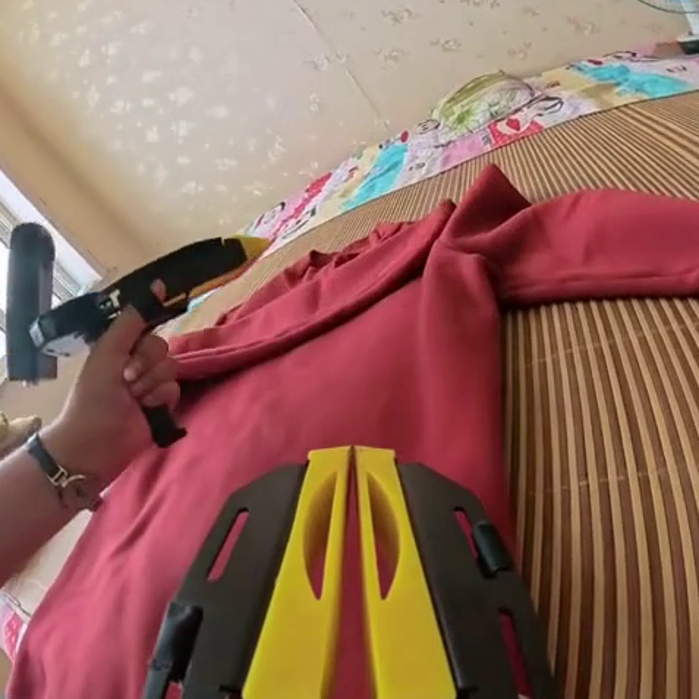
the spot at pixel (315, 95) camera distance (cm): 153.5
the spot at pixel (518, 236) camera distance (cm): 34.8
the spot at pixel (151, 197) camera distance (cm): 197.6
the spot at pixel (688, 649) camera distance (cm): 8.8
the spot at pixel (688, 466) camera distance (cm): 14.4
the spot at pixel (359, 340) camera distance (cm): 37.0
